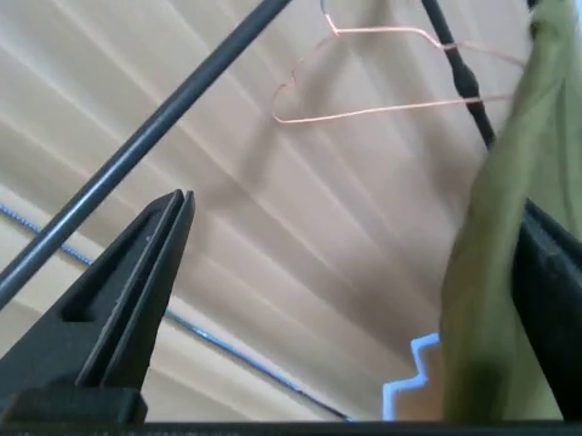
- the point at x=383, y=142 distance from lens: 88.7cm
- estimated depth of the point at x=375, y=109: 83.4cm
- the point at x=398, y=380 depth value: 119.7cm
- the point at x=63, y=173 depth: 58.2cm
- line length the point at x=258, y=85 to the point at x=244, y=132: 8.7cm
